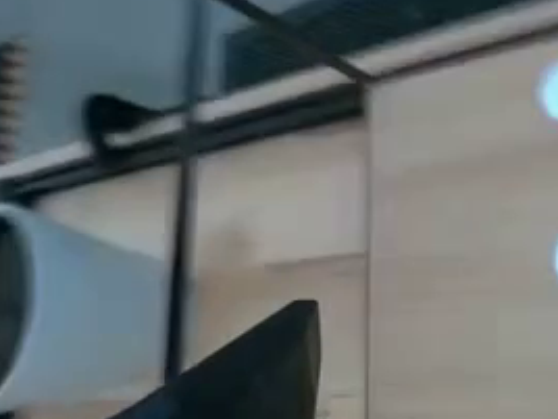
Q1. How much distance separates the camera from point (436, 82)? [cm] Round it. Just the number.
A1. 37

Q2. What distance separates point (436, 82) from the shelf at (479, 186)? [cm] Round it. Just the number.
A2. 7

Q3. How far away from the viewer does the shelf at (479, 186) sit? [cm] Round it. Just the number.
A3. 34

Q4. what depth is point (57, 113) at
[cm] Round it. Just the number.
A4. 230

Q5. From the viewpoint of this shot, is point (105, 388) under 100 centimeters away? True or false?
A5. True.

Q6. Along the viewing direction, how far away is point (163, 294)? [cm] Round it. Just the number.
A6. 53

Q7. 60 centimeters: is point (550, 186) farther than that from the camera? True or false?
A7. False.

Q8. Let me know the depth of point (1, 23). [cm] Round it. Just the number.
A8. 273

